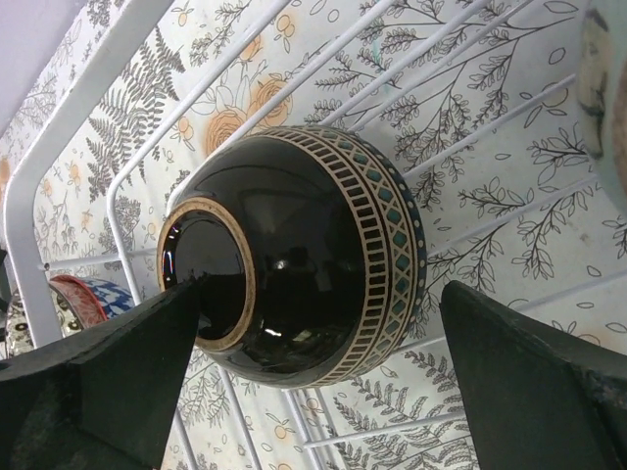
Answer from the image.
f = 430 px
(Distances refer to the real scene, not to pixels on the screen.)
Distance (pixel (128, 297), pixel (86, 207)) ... 13 centimetres
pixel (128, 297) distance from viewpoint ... 28 centimetres
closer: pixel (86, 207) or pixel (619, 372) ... Pixel (619, 372)
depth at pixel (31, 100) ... 41 centimetres
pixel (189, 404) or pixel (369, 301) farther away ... Pixel (189, 404)
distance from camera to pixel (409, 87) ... 19 centimetres
